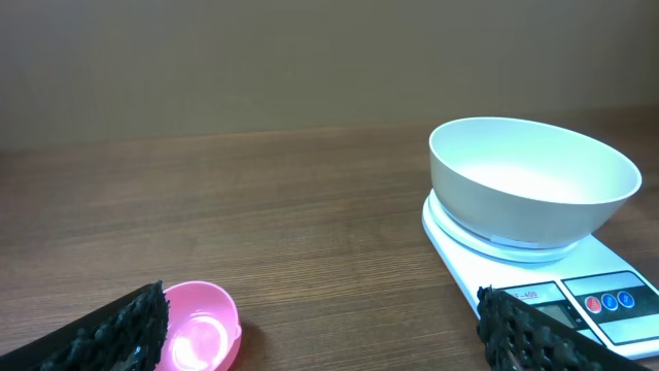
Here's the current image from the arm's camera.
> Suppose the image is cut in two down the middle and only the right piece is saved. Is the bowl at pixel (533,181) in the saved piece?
yes
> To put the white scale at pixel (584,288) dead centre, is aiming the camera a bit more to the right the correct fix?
yes
